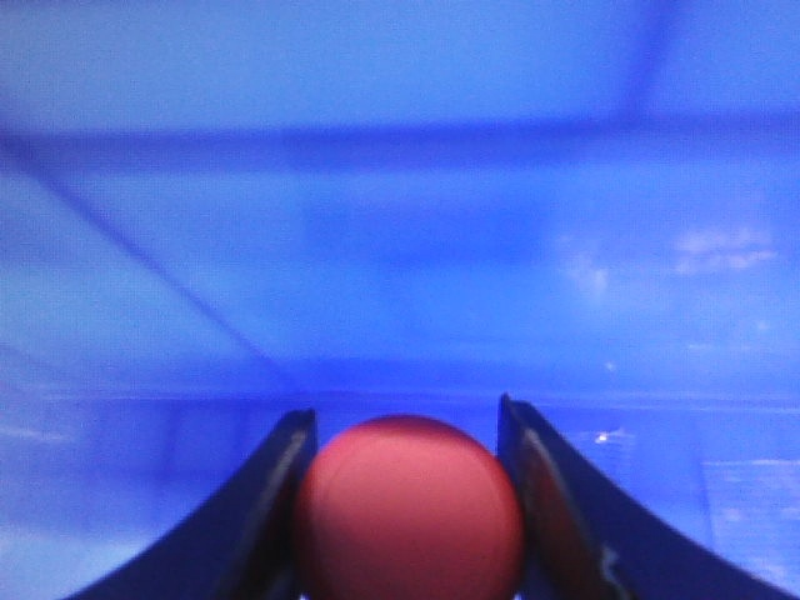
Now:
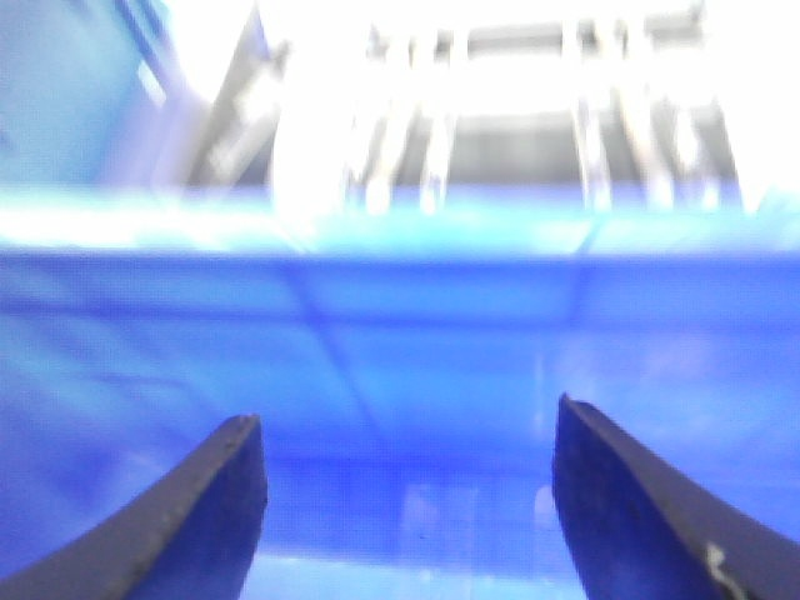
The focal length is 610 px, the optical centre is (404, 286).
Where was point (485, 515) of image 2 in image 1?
hidden
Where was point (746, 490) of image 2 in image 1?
out of view
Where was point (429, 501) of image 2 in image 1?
hidden
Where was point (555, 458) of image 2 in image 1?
on the gripper
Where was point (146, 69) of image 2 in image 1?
out of view
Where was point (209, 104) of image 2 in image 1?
out of view
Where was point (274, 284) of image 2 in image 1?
out of view
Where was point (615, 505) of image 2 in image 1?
on the gripper
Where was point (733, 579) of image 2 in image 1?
on the gripper
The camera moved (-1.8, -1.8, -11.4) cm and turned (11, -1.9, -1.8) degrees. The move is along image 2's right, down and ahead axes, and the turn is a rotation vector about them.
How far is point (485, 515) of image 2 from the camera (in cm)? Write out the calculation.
In image 1: hidden, so can't triangulate
Depth by eye ≈ 27.0 cm
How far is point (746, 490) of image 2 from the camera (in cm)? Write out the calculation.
In image 1: out of view, so can't triangulate
Depth by eye ≈ 25.3 cm
